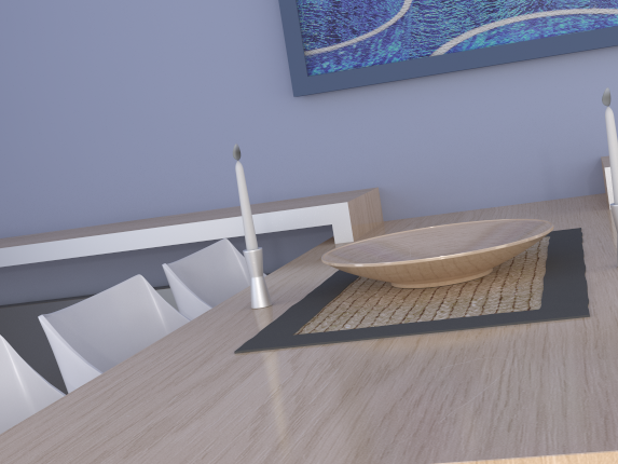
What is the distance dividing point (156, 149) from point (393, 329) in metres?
2.12

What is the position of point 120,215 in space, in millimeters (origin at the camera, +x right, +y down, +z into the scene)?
(-698, -63, 3621)

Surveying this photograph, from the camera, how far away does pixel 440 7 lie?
312 cm

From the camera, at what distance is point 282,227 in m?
2.97

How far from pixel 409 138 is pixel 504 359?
2.04 m

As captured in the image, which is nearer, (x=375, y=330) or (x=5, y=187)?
(x=375, y=330)

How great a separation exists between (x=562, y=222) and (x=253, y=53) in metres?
1.35

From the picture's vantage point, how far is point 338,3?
3212 millimetres

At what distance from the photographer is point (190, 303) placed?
246 centimetres

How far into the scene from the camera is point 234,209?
131 inches

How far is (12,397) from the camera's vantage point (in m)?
1.77

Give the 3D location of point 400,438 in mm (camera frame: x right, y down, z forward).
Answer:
(102, 229, 1062)

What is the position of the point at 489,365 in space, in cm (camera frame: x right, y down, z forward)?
(25, 18, 129)

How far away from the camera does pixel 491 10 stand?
308cm

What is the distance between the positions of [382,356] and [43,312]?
8.16ft

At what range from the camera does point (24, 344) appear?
3715 mm

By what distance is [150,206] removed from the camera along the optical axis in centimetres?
358

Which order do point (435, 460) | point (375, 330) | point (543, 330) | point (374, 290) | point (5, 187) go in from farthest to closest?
point (5, 187), point (374, 290), point (375, 330), point (543, 330), point (435, 460)

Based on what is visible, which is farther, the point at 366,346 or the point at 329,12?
the point at 329,12

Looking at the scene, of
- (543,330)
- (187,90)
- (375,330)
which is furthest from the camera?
(187,90)

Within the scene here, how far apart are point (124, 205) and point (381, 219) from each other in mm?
979

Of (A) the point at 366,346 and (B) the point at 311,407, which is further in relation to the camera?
(A) the point at 366,346

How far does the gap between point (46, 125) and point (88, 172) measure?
0.78ft
